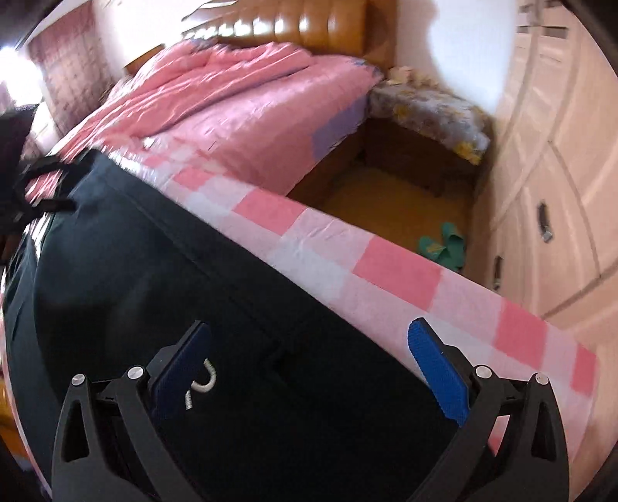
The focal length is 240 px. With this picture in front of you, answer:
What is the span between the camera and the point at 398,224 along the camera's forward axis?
1023 mm

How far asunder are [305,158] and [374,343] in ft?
2.305

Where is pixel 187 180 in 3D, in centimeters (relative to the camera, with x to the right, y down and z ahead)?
(-13.6, -8.6, 23.2)

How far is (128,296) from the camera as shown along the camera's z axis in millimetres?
149

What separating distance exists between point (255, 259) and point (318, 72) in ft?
3.097

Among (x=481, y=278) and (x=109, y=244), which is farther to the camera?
(x=481, y=278)

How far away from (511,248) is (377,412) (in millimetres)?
584

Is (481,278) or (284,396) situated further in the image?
(481,278)

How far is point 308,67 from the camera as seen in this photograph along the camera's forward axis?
2.571 ft

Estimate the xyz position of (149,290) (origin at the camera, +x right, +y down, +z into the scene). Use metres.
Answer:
(-0.122, 0.025, 0.151)

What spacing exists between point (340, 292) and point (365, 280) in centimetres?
1.9

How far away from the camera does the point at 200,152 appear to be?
0.464 meters

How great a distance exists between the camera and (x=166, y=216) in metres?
0.192

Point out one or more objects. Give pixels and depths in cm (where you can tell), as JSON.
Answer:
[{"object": "pink quilt", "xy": [231, 85], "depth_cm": 64.7}, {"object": "logo", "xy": [201, 386], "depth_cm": 11.6}, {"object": "brown headboard", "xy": [309, 27]}]

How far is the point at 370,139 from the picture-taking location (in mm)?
1062

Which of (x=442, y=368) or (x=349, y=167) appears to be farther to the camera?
(x=349, y=167)

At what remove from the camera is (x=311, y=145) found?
0.716 m

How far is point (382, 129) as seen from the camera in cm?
97.7
